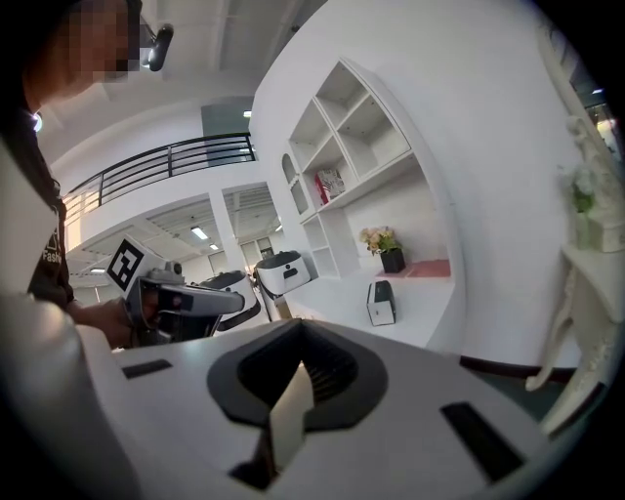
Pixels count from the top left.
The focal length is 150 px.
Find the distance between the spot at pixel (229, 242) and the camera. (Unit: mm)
In this image, the depth of the spot at pixel (229, 242) is roughly 2068 millimetres.
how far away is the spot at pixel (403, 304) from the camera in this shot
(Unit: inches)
Relative to the camera, the spot at pixel (403, 304) sits at a depth of 17.9 inches.
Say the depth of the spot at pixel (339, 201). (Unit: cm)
The spot at pixel (339, 201) has a depth from the camera of 91.8 centimetres.
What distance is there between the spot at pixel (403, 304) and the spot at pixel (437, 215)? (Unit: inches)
The spot at pixel (403, 304) and the spot at pixel (437, 215) sit about 19.4 inches from each other.
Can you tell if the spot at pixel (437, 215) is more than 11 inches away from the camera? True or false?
true
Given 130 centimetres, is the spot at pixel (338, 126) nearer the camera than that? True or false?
true
